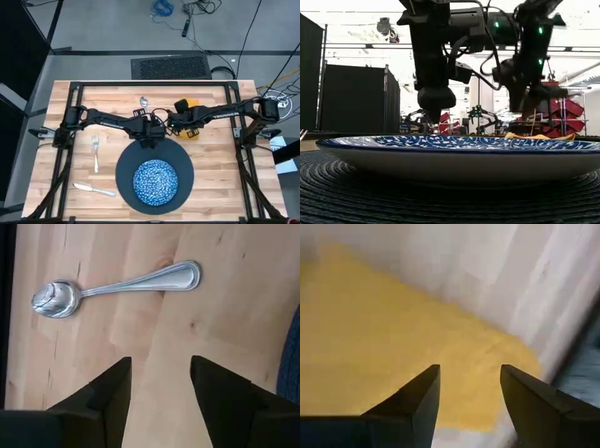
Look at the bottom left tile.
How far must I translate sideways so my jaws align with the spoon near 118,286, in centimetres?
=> left by 3.2 centimetres
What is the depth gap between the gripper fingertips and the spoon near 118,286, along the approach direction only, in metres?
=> 0.093 metres
